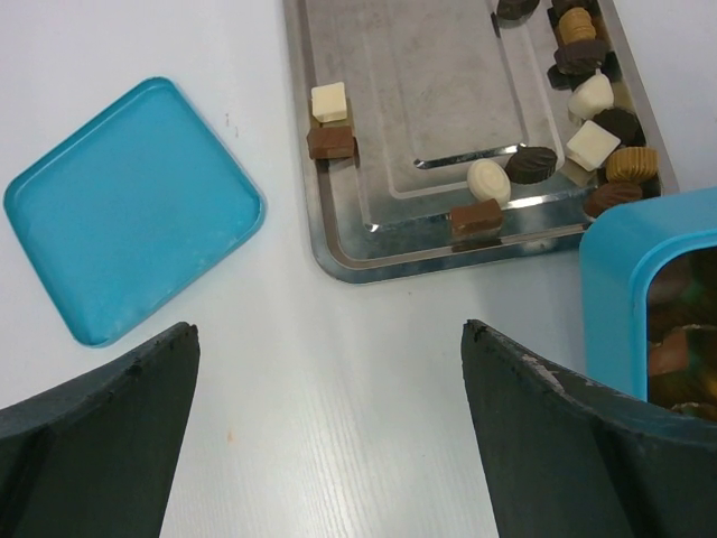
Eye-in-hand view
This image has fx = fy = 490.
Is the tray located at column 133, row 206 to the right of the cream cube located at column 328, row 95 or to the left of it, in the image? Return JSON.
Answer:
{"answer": "left"}
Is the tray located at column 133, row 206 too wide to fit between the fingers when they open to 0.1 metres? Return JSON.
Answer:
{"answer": true}
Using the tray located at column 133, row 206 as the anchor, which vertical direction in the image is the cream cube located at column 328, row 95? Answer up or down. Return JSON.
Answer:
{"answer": "up"}
